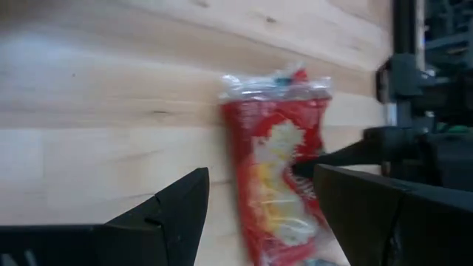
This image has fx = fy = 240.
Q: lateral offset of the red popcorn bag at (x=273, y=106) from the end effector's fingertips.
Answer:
2.2 centimetres to the right
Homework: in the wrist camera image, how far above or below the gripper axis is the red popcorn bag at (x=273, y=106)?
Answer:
0.5 centimetres up
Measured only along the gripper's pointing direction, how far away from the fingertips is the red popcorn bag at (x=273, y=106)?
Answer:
11.8 centimetres
